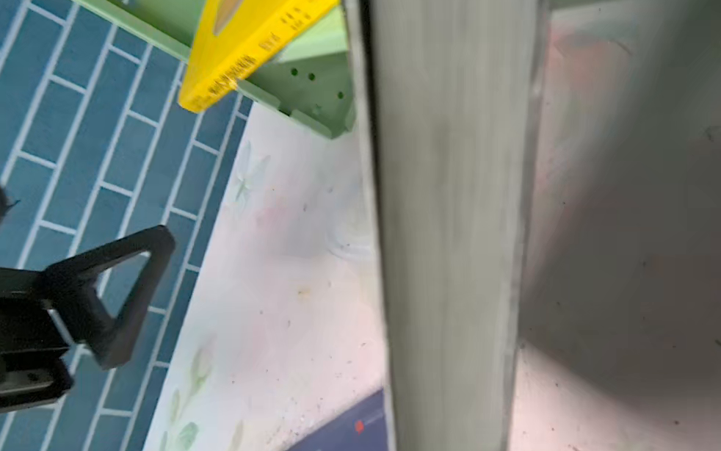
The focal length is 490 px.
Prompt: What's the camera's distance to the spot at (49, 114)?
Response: 25.7 inches

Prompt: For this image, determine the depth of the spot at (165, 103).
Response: 28.3 inches

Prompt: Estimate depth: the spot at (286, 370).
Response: 16.4 inches

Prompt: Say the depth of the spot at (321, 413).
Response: 14.1 inches

